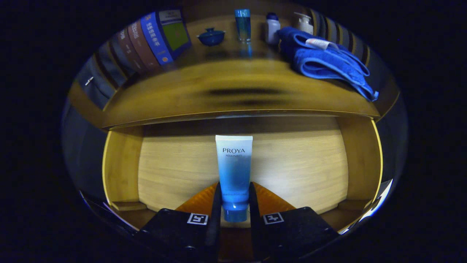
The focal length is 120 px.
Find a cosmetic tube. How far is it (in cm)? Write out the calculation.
Pixel: (234, 171)
Endpoints: (219, 178), (250, 179)
Span in pixels = √((250 − 219)² + (179 − 178)²) = 31 px
Actual span ≈ 3.2 cm
Distance = focal length × actual span ÷ span in pixels = 120 × 3.2 ÷ 31 = 12.4 cm
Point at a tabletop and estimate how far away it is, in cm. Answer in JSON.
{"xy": [204, 95], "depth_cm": 12.0}
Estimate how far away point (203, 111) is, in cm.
10.9
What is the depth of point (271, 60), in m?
0.145
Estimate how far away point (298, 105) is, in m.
0.103
